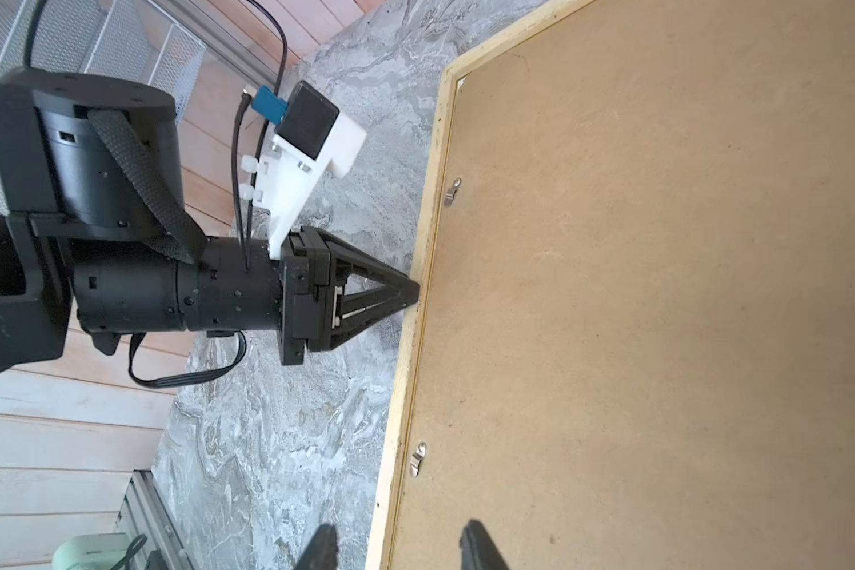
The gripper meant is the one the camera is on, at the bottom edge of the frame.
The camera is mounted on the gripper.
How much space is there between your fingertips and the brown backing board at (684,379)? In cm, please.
roughly 16.5 cm
